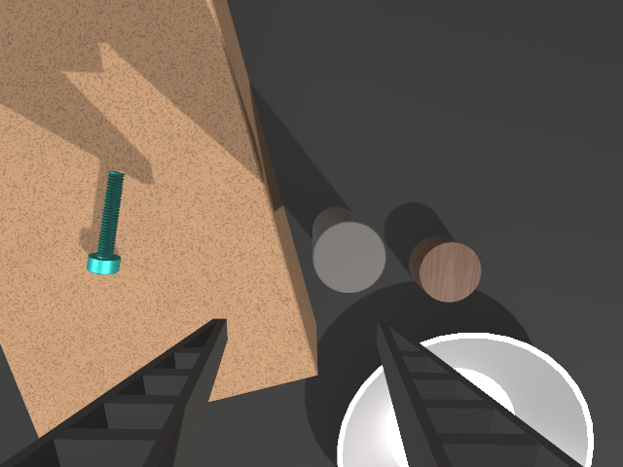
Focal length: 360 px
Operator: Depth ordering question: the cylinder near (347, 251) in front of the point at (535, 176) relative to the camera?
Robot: yes
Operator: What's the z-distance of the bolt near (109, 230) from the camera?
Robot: 14 cm
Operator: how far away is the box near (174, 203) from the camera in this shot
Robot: 15 cm
